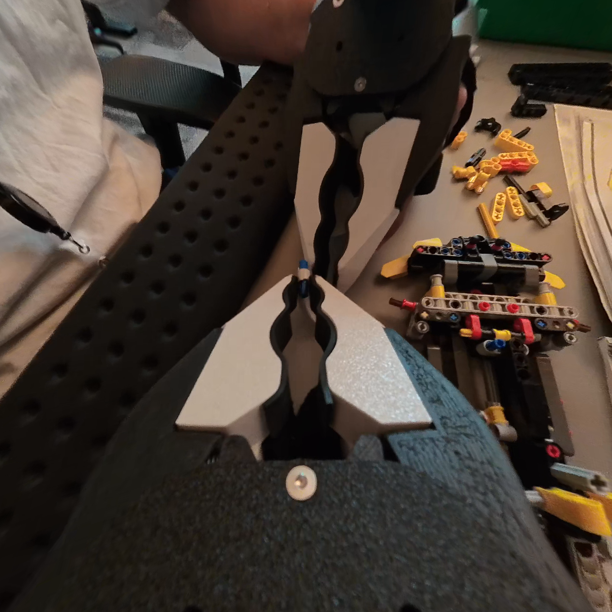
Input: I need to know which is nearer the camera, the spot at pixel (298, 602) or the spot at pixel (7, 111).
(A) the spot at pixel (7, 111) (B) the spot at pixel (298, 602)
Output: (B)
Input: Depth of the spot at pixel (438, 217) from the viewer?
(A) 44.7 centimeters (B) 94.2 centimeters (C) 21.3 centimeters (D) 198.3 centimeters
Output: (C)
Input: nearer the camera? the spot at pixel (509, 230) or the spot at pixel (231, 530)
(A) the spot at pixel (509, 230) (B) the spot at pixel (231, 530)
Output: (B)
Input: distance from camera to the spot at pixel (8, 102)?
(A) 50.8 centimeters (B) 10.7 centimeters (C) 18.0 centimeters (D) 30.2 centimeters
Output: (C)
